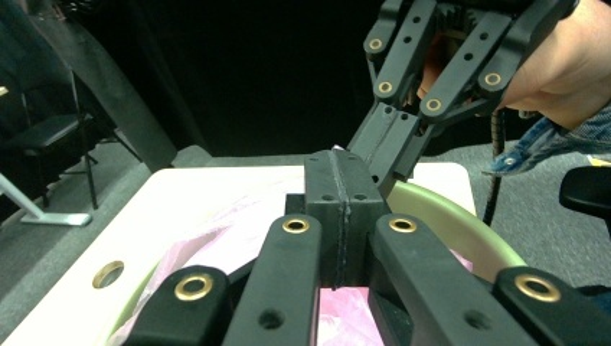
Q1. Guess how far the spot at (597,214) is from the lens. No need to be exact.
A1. 0.4 metres

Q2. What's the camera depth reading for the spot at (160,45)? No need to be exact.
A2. 1.2 metres

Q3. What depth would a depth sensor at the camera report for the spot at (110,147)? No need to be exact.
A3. 2.4 metres

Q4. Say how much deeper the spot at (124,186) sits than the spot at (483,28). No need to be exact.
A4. 1.8 metres

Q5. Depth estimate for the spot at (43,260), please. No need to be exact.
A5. 1.6 metres

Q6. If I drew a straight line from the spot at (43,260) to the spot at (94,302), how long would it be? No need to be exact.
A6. 1.5 metres

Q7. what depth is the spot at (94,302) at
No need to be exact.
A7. 0.4 metres

